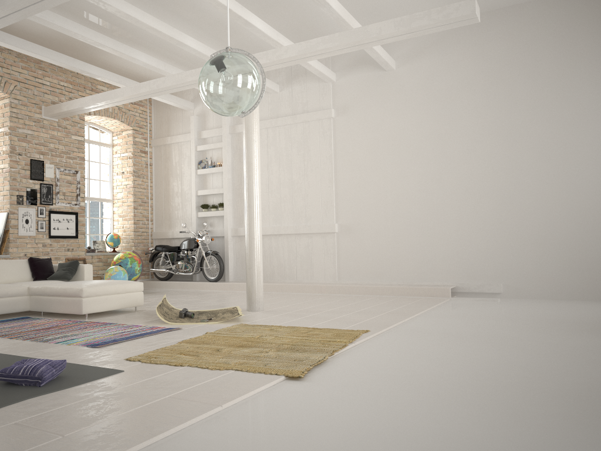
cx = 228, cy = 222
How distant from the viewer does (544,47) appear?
833cm

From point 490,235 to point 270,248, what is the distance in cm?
412

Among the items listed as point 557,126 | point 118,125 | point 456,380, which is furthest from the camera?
point 118,125

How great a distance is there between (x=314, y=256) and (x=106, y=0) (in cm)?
600

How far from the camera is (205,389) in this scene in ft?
10.6

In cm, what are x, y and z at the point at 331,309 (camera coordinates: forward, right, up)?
(728, 143, -121)

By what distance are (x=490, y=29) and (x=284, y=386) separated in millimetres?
7993

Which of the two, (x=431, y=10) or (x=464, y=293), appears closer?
(x=431, y=10)

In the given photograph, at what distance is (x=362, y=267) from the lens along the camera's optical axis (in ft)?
32.2

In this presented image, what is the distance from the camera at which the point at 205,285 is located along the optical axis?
1106cm

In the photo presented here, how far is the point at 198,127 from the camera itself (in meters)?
12.0

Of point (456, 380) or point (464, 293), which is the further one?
point (464, 293)

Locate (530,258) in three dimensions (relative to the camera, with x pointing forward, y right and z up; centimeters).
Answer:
(834, 482, -56)

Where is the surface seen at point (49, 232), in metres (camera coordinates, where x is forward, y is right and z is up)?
(10.04, -3.44, -0.18)

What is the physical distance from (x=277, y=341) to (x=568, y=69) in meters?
6.82

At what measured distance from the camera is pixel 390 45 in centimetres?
968

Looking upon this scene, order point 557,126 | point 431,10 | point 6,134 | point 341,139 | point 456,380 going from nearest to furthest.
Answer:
point 456,380 → point 431,10 → point 557,126 → point 6,134 → point 341,139

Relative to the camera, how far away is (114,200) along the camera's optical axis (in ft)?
40.7

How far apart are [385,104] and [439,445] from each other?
827 centimetres

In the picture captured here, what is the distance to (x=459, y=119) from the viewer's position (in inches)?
354

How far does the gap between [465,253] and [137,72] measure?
7595 millimetres

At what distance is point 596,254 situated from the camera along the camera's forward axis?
7875mm
